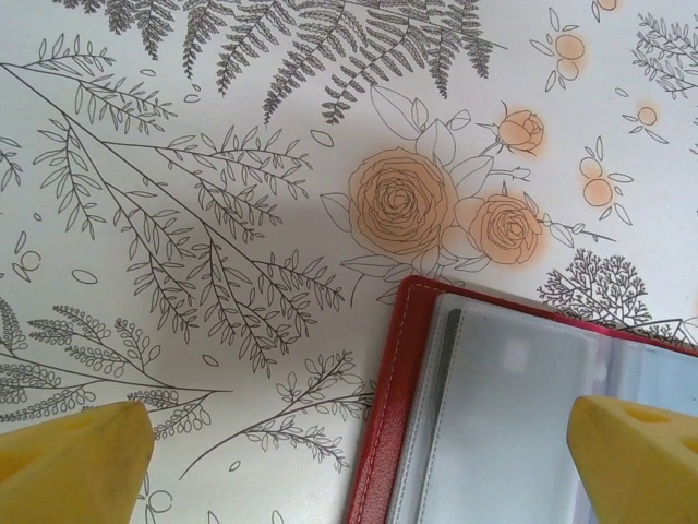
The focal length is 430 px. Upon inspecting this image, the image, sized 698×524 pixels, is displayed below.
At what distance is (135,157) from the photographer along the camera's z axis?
140 millimetres

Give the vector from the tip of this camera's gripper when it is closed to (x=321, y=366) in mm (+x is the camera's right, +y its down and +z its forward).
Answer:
(-12, 0, 48)

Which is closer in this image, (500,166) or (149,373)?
(149,373)

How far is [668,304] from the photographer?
165 millimetres

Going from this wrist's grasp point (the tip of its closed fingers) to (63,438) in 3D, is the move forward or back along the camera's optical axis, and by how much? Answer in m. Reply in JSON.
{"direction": "back", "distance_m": 0.020}

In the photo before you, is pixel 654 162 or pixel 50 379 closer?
pixel 50 379

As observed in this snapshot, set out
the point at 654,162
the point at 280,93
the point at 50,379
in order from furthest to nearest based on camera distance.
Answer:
the point at 654,162 → the point at 280,93 → the point at 50,379

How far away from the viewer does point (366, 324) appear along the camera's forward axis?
0.477ft

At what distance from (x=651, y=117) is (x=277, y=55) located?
15.4 cm

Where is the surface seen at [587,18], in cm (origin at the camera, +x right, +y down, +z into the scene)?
(9.8, -10.2, 17.5)

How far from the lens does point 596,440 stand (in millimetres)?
84

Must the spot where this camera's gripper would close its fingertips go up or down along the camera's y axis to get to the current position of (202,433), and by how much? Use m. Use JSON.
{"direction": "down", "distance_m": 0.020}

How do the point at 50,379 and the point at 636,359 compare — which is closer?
the point at 50,379

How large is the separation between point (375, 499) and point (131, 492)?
0.08 metres

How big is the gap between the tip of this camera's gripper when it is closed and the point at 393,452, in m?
0.06

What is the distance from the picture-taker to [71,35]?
142 millimetres

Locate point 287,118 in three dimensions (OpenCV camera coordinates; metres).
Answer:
(-0.023, -0.051, 0.150)

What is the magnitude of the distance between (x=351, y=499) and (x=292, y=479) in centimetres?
2.0

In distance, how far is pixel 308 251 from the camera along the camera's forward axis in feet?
0.48

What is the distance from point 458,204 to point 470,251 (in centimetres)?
1.8

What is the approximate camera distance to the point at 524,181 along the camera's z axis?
16.1 centimetres

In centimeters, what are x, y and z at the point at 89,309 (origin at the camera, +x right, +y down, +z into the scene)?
(-8.2, 1.5, 13.2)

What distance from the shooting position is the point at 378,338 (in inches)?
5.72

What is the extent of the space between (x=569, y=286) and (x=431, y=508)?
9.4 centimetres

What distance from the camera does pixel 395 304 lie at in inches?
5.71

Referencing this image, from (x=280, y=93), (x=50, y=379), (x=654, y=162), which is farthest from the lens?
(x=654, y=162)

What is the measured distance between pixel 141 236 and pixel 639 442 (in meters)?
0.14
